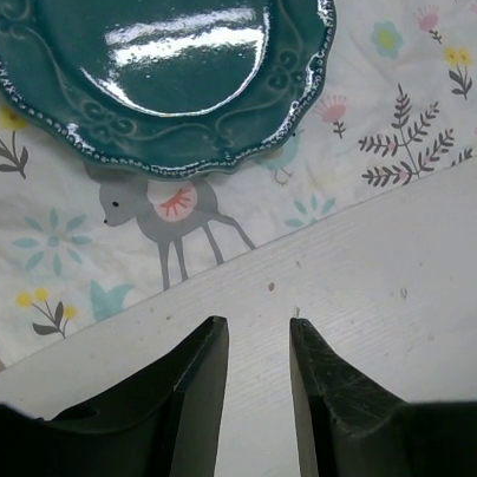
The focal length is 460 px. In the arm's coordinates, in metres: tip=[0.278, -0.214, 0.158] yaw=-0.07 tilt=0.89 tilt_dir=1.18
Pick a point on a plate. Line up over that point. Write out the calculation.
Plate: pixel (164, 69)
Spot straight below the gripper: (177, 290)
Error right in the image ≈ -0.008 m
Error up in the image ≈ 0.128 m
Image right, in the arm's axes = (cos(yaw), sin(yaw)) = (cos(-0.07), sin(-0.07)) = (0.998, -0.070)
Image up, in the arm's axes = (-sin(yaw), cos(yaw)) = (0.070, 0.998)
Move = error right * image right + error up * image up = -0.008 * (0.998, -0.070) + 0.128 * (0.070, 0.998) = (0.001, 0.128) m
Goal = tip + move = (0.278, -0.214) + (0.001, 0.128) = (0.279, -0.086) m
Distance to move = sqrt(0.001^2 + 0.128^2) = 0.128 m
Lined up to begin with (within 0.02 m)? 0.128 >= 0.02, so no
